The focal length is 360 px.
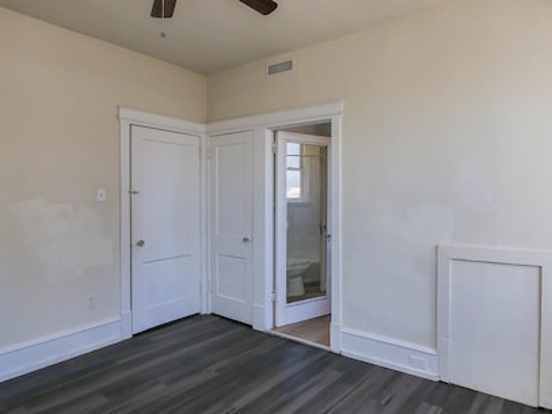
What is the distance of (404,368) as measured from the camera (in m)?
2.74

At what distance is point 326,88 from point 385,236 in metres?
1.40

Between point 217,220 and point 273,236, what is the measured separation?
30.6 inches

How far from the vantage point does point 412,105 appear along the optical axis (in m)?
2.68

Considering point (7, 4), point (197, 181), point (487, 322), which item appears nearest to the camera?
point (487, 322)

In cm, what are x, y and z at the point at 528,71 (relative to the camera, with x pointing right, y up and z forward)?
(164, 88, 218)

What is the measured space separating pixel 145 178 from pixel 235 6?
6.25 feet

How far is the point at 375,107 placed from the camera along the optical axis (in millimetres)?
2879

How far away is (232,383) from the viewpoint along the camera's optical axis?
275cm

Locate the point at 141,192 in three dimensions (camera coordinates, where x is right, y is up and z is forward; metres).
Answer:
(-1.31, 0.15, 3.79)

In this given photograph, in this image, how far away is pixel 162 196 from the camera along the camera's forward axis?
155 inches

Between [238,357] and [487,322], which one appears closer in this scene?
[487,322]

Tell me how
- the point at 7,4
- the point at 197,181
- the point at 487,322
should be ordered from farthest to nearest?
the point at 197,181, the point at 7,4, the point at 487,322

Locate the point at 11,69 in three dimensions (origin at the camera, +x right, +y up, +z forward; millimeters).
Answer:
(-1984, 1043, 3001)

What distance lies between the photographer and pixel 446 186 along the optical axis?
2.52m

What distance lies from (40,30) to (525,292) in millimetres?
4122

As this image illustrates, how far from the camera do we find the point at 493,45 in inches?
91.0

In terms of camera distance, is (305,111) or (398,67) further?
(305,111)

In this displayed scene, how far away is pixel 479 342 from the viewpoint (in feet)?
7.84

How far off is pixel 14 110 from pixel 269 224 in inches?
88.7

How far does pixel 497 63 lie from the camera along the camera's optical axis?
2.30 meters

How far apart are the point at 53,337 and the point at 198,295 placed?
143 centimetres

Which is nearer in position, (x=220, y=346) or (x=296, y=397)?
(x=296, y=397)
